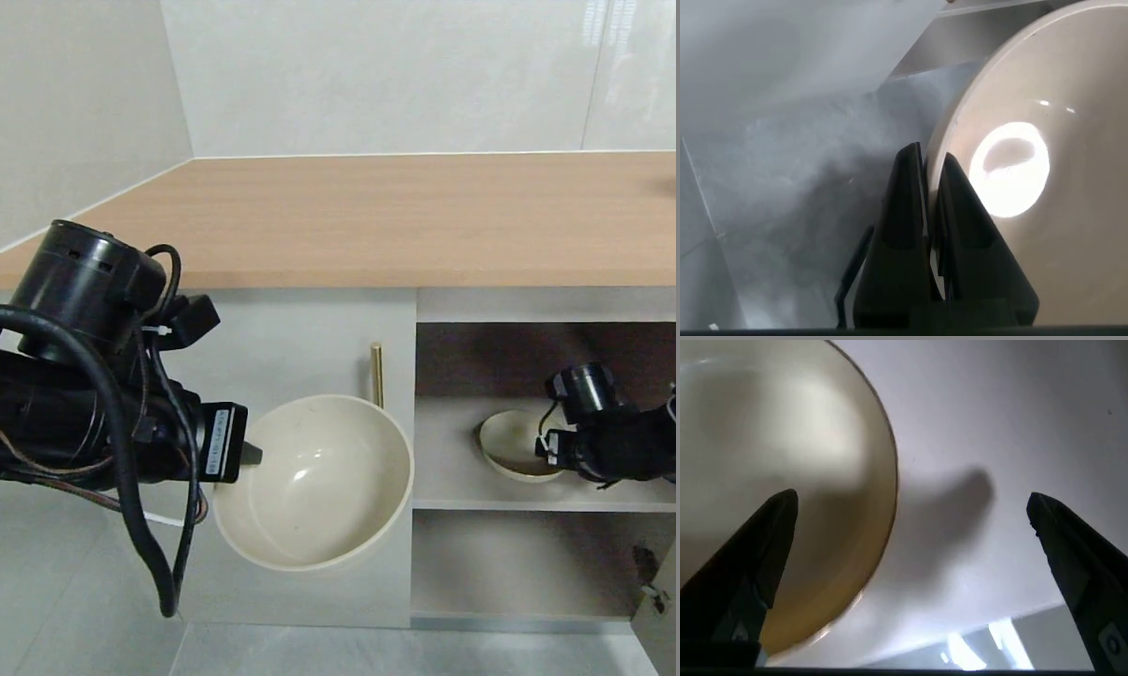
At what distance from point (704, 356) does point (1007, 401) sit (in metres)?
0.16

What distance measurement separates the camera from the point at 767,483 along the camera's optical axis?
0.15 metres

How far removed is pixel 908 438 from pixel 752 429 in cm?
8.1

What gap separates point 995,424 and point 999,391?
0.061ft

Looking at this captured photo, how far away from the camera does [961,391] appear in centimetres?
16.7

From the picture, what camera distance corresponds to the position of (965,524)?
6.44 inches

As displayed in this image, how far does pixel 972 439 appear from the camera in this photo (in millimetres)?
168

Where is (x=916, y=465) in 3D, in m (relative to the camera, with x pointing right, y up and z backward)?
(0.007, 0.023, -0.163)

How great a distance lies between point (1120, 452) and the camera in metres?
0.18

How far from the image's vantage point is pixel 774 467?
0.15 meters

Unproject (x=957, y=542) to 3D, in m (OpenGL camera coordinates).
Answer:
(0.028, -0.018, -0.162)

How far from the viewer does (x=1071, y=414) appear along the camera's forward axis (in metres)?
0.17

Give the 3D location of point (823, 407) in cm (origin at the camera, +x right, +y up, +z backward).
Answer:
(-4.1, 5.0, -15.1)

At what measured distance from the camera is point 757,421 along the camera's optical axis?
15.5cm

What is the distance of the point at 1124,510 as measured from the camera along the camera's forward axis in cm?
17.7

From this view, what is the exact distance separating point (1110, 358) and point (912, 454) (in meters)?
0.12

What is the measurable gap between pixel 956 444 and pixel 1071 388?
74 mm
